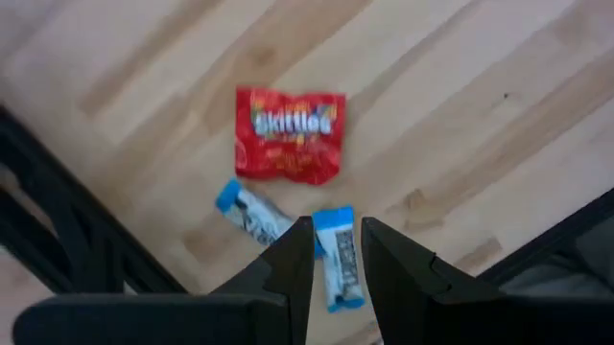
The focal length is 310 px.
- I'm wondering whether the red candy is less wide than 0.06 meters. Reply YES or NO.
- NO.
- If I'm looking through this camera, how far away is the red candy (metres)?
- Approx. 0.231 meters.
